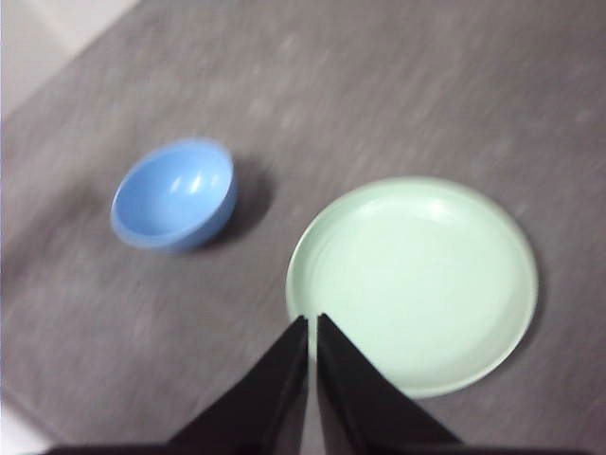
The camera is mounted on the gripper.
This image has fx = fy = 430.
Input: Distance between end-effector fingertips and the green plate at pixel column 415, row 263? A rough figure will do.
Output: Around 28 cm.
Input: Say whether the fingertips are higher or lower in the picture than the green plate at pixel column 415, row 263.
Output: Lower.
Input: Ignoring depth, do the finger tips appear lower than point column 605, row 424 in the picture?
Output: No.
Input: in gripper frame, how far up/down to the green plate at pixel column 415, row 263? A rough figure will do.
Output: Down by 10 cm.
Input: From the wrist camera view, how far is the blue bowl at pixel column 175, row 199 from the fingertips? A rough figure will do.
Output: Around 42 cm.
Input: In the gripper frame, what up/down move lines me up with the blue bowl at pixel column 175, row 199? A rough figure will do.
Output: Down by 8 cm.
